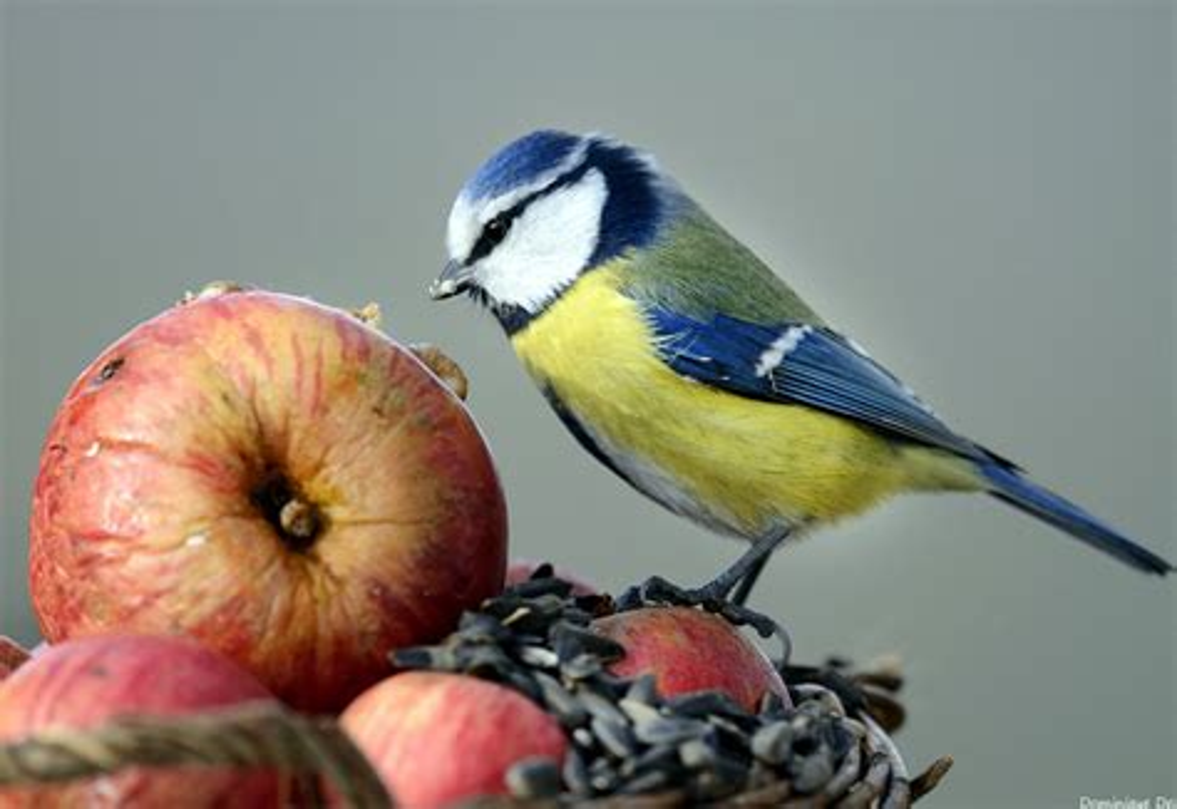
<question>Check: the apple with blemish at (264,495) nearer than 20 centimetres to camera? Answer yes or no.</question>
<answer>no</answer>
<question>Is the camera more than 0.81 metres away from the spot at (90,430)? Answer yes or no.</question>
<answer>no</answer>
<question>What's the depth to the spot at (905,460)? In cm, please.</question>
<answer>I'd say 50.1 centimetres.</answer>
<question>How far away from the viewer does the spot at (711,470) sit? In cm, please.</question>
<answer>The depth is 47.7 centimetres.</answer>
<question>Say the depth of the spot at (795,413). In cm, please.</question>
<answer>I'd estimate 48.5 centimetres.</answer>
